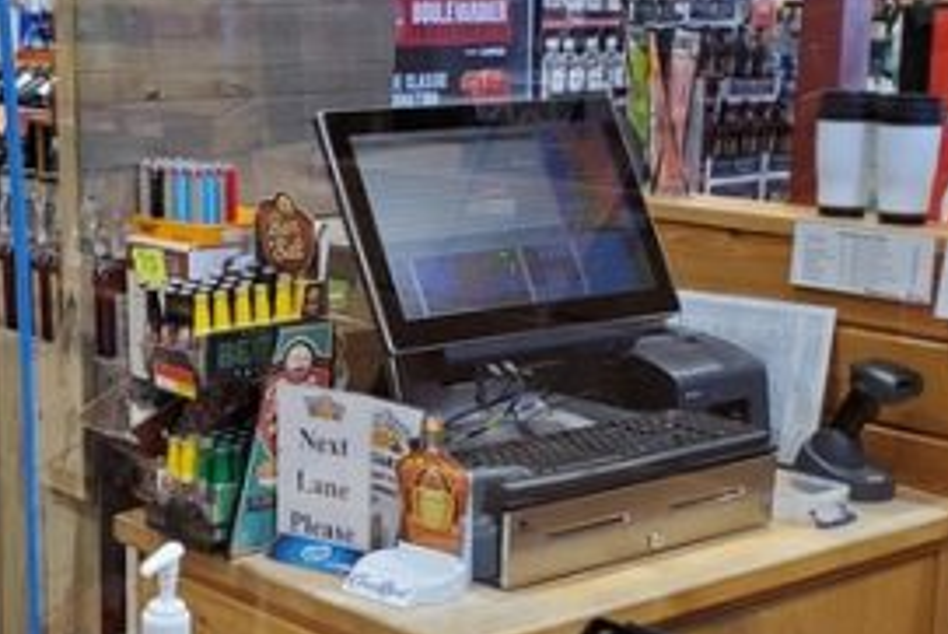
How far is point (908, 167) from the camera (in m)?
2.416
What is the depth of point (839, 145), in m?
2.461
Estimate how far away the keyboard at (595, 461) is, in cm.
204.5
